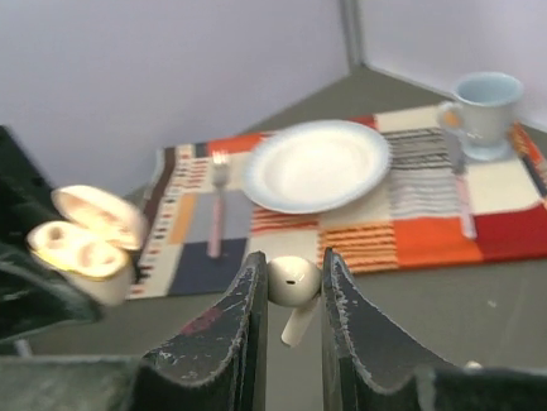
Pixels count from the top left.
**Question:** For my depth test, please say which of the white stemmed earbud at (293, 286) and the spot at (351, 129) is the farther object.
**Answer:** The spot at (351, 129).

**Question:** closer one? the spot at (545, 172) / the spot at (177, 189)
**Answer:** The spot at (545, 172).

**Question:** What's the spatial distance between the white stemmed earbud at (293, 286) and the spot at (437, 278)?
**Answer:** 427 millimeters.

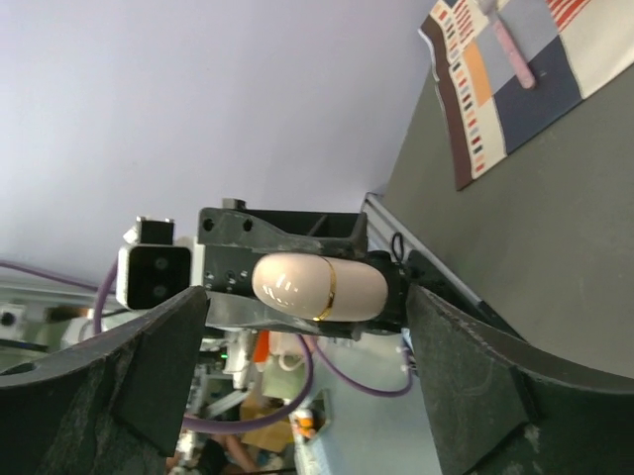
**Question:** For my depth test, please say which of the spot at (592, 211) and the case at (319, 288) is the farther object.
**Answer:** The spot at (592, 211).

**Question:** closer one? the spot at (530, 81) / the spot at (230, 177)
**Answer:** The spot at (530, 81).

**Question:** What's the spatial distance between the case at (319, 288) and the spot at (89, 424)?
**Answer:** 76 millimeters.

